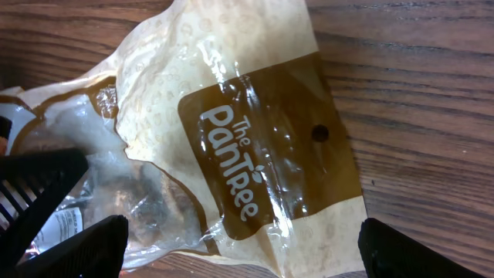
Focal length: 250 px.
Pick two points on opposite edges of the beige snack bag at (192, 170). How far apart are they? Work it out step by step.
True size ~ 13.4 cm
Edges: (145, 20), (222, 263)
Apparent size = sqrt((222 - 145)**2 + (263 - 20)**2) = 255 px
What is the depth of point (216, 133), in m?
0.12
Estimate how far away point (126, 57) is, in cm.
12.8
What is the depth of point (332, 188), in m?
0.12
